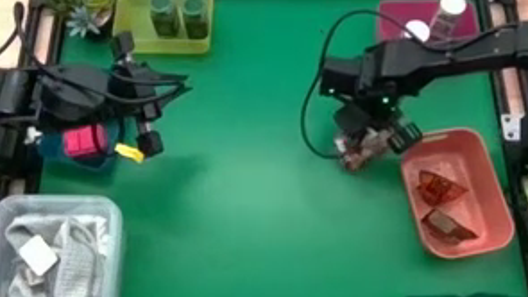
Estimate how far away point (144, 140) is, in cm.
79.0
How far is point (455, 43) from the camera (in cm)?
75.9
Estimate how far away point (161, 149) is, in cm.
79.1
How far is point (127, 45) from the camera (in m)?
0.804
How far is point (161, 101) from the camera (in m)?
0.819
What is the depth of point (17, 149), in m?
0.923
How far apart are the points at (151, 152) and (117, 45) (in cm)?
15.9
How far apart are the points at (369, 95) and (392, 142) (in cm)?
15.3
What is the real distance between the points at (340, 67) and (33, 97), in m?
0.437
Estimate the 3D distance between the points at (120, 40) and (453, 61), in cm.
45.6
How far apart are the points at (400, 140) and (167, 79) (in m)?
0.397
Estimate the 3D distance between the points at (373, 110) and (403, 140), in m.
0.081
